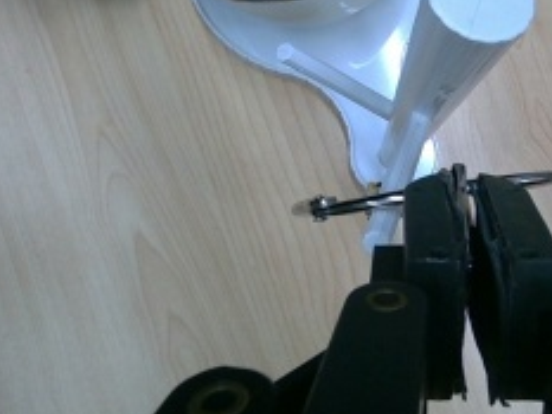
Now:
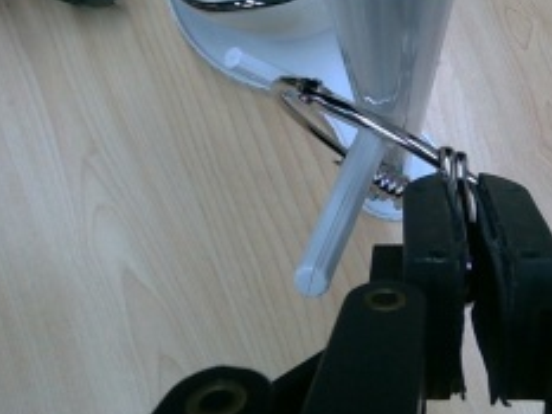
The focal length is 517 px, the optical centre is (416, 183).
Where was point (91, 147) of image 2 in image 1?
[106, 118]
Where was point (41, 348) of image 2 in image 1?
[55, 305]
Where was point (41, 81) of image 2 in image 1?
[58, 51]
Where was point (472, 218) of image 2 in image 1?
moved
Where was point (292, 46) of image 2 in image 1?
[304, 32]
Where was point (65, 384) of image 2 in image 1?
[78, 339]
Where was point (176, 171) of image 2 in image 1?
[188, 144]
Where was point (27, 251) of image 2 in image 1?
[42, 214]
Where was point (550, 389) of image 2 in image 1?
on the gripper
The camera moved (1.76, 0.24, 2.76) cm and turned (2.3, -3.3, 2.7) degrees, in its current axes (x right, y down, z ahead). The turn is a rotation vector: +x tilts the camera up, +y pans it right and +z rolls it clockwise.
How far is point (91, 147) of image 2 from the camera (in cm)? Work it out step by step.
In image 1: (106, 118)
Lens distortion: small
Corrected for the turn = (106, 118) rotated by (-2.3, 3.3, -2.7) degrees = (144, 154)
Shift in x = 144 - 91 = 53 px
Pixels from centre = 144 - 416 = -272 px
Depth = (focal length * move right - pixels from centre * move ahead) / shift = (517 * 1.76 - (-272) * 2.76) / 53 = (909.92 - (-750.72)) / 53 = 1660.64 / 53 = 31.3 cm
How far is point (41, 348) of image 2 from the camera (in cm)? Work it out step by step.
In image 1: (55, 305)
Lens distortion: small
Corrected for the turn = (55, 305) rotated by (-2.3, 3.3, -2.7) degrees = (100, 338)
Shift in x = 100 - 41 = 59 px
Pixels from centre = 100 - 416 = -316 px
Depth = (focal length * move right - pixels from centre * move ahead) / shift = (517 * 1.76 - (-316) * 2.76) / 59 = (909.92 - (-872.16)) / 59 = 1782.08 / 59 = 30.2 cm
